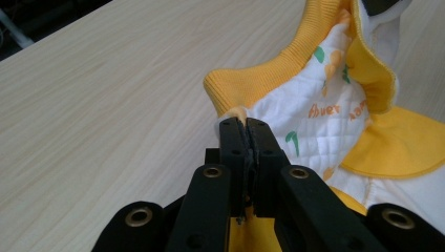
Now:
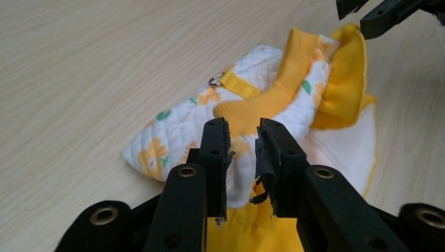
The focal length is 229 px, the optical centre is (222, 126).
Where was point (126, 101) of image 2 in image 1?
[185, 147]
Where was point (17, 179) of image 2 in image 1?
[95, 236]
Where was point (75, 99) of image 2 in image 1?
[136, 146]
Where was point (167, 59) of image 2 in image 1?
hidden
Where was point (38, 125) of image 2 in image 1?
[107, 177]
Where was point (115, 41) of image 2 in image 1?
[168, 77]
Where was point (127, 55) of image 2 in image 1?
[181, 92]
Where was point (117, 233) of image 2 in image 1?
on the gripper
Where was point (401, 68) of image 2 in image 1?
out of view
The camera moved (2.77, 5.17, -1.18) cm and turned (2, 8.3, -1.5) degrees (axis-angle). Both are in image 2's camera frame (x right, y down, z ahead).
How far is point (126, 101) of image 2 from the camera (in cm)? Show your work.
Same point in image 1: (185, 147)
Lens distortion: small
With the camera's turn undone = (185, 147) rotated by (-2, -8.3, 1.5) degrees = (149, 155)
Parallax in y = 155 - 101 = 54 px
Pixels from centre = 155 - 126 = 29 px
Depth = (focal length * move down - pixels from centre * move ahead) / parallax = (229 * 5.17 - 29 * (-1.18)) / 54 = (1183.93 - (-34.22)) / 54 = 1218.15 / 54 = 22.6 cm
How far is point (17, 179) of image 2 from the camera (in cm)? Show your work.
Same point in image 1: (95, 236)
Lens distortion: small
With the camera's turn undone = (95, 236) rotated by (-2, -8.3, 1.5) degrees = (41, 254)
Parallax in y = 254 - 179 = 75 px
Pixels from centre = 254 - 126 = 128 px
Depth = (focal length * move down - pixels from centre * move ahead) / parallax = (229 * 5.17 - 128 * (-1.18)) / 75 = (1183.93 - (-151.04)) / 75 = 1334.97 / 75 = 17.8 cm
